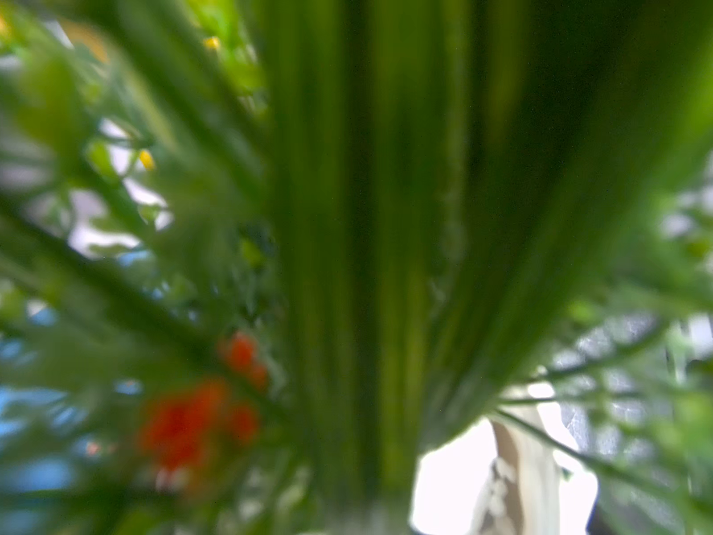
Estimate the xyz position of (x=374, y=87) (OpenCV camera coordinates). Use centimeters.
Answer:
(0.3, -2.4, 4.2)

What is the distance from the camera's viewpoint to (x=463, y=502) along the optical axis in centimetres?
6.1

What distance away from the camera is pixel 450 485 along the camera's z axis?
0.065 m

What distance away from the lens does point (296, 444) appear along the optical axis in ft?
0.237

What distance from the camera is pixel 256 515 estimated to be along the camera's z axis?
0.080m

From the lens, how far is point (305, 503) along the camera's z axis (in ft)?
0.225

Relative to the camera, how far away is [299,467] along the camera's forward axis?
0.234 feet

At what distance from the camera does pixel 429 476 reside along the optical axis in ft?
0.236

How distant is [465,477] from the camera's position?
3.88 inches

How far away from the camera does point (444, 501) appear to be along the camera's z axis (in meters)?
0.062
